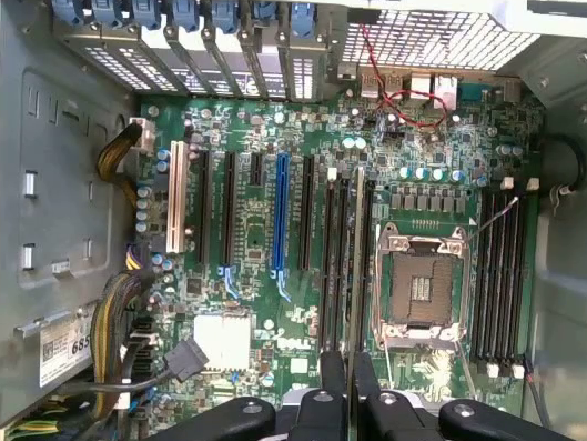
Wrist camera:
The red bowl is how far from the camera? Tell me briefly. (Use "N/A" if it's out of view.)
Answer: N/A
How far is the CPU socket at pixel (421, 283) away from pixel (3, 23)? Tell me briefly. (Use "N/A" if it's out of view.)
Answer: About 30.6 cm.
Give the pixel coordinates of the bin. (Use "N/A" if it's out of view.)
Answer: N/A
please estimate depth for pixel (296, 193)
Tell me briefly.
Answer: Roughly 34.6 cm.
